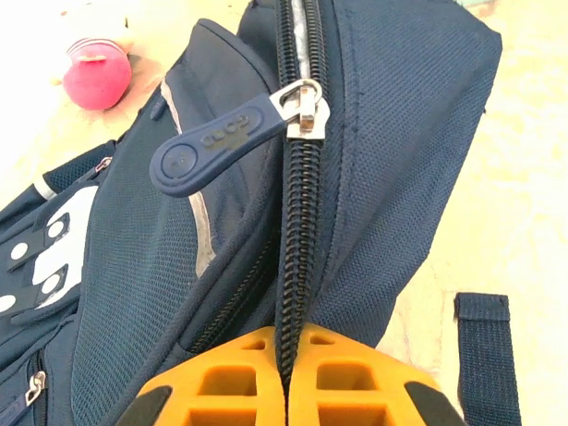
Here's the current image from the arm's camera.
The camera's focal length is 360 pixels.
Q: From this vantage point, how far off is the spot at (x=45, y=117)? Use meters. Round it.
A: Around 0.55 meters
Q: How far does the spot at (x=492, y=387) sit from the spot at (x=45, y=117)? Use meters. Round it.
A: Around 0.65 meters
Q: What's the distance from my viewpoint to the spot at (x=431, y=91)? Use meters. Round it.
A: Around 0.11 meters
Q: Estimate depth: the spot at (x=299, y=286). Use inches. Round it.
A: Around 3 inches
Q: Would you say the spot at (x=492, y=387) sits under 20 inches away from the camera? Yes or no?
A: Yes
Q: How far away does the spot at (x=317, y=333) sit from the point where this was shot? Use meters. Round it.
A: Around 0.08 meters
